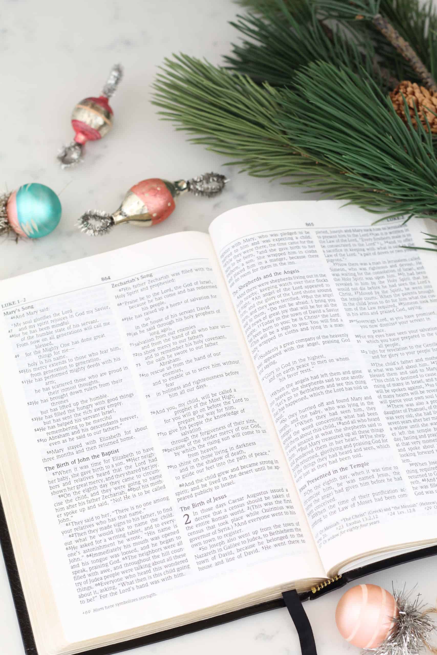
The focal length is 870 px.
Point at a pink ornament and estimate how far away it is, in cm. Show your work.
Location: (366, 615)
Edges: (353, 644), (379, 587)
Size in pixels = √((379 − 353)² + (644 − 587)²) = 63 px
True size ≈ 3.4 cm
Distance from the camera = focal length × true size / size in pixels = 870 × 3.4 / 63 = 47.0 cm
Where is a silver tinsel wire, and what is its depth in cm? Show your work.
Location: (207, 185)
Edges: (188, 187), (228, 181)
Size in pixels = √((228 − 188)² + (187 − 181)²) = 40 px
True size ≈ 2.7 cm
Distance from the camera = focal length × true size / size in pixels = 870 × 2.7 / 40 = 58.7 cm
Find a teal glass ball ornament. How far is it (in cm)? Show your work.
Location: (33, 210)
Edges: (15, 231), (51, 189)
Size in pixels = √((51 − 15)² + (231 − 189)²) = 55 px
True size ≈ 3.4 cm
Distance from the camera = focal length × true size / size in pixels = 870 × 3.4 / 55 = 53.8 cm
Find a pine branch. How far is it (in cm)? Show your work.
Location: (225, 115)
Edges: (161, 69), (289, 164)
Size in pixels = √((289 − 161)² + (164 − 69)²) = 159 px
True size ≈ 10.3 cm
Distance from the camera = focal length × true size / size in pixels = 870 × 10.3 / 159 = 56.4 cm
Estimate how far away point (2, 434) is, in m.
0.502
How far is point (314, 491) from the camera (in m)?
0.489
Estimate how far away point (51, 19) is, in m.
0.612
